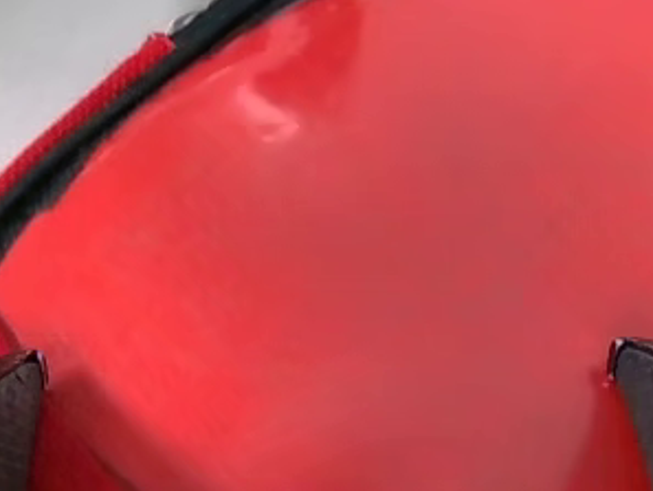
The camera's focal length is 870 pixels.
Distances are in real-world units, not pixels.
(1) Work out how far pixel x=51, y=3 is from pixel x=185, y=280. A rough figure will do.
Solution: 9 cm
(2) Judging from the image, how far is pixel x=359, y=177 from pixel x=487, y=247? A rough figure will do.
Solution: 2 cm
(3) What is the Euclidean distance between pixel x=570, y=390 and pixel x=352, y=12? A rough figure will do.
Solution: 6 cm
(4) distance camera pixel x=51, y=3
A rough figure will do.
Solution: 18 cm
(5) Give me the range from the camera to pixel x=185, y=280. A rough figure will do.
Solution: 11 cm
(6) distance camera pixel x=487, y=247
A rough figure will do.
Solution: 12 cm
